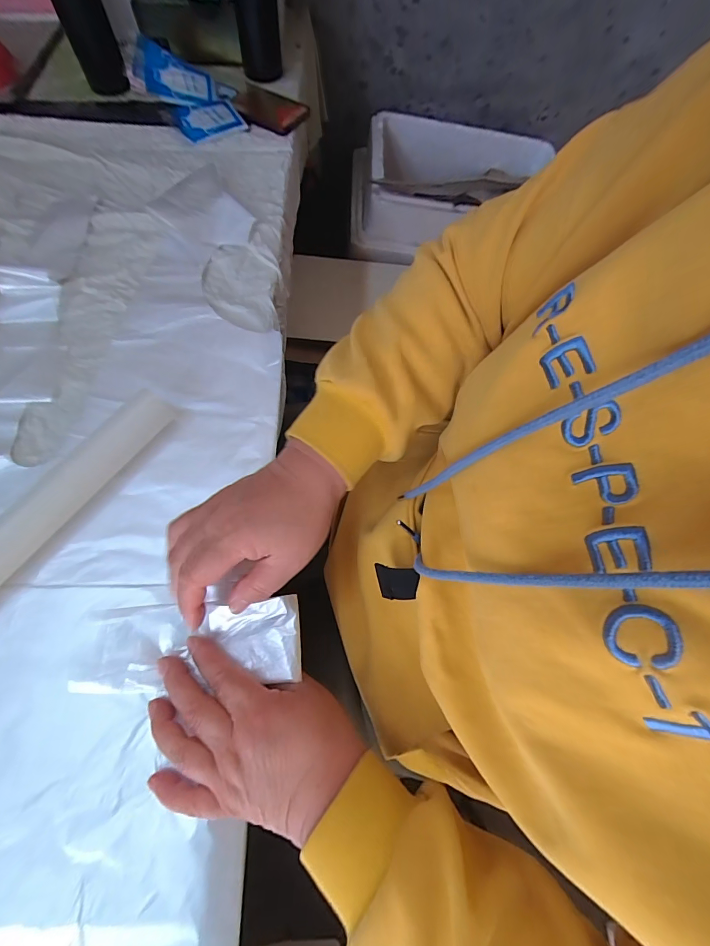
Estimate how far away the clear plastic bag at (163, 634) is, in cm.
30.7
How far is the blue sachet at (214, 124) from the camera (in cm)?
55.9
